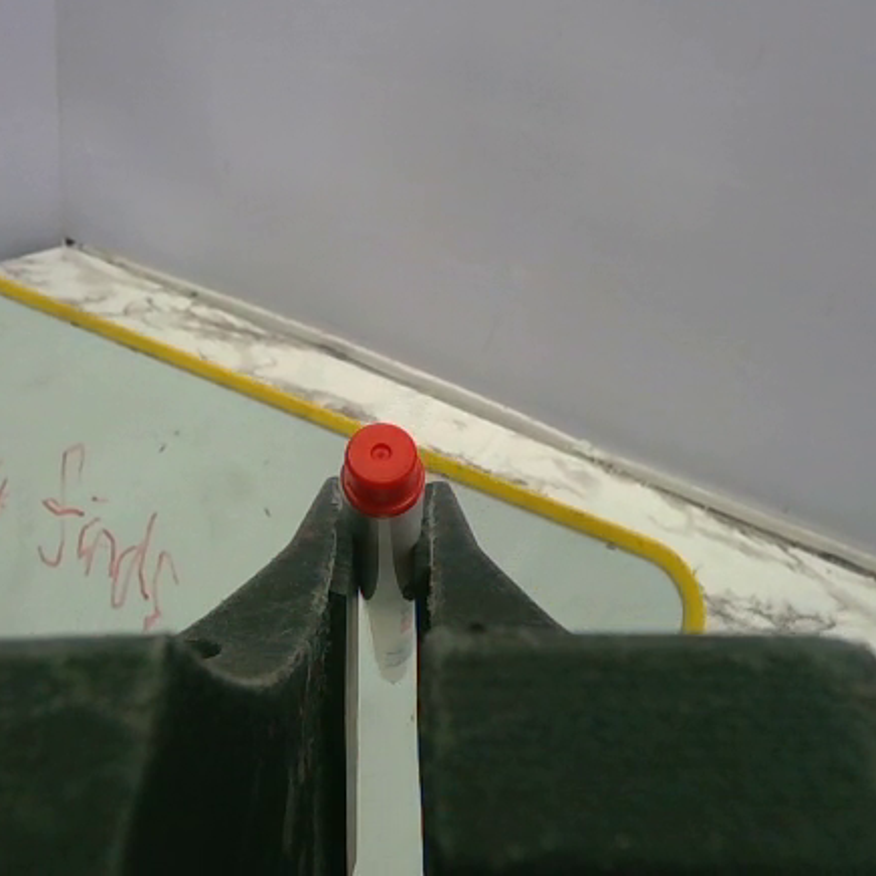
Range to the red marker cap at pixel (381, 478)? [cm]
9.9 cm

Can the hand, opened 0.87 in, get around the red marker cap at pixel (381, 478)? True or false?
True

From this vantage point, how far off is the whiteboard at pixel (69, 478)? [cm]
27.6 cm

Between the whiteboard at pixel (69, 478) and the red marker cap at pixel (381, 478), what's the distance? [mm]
215 mm

